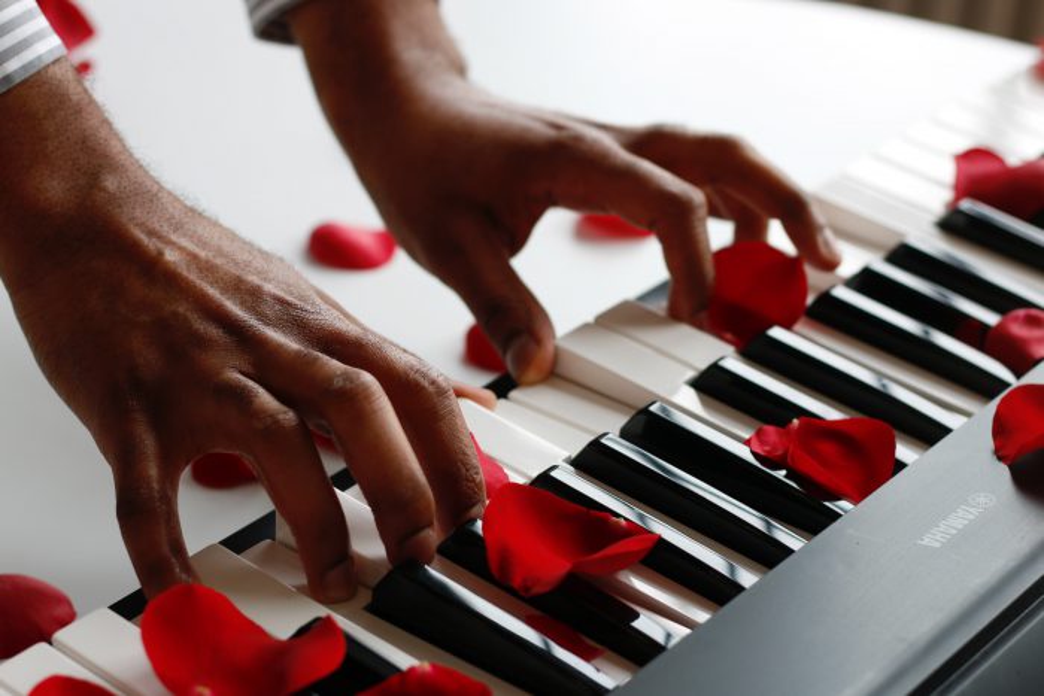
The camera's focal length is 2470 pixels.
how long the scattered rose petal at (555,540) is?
Approx. 2.0 inches
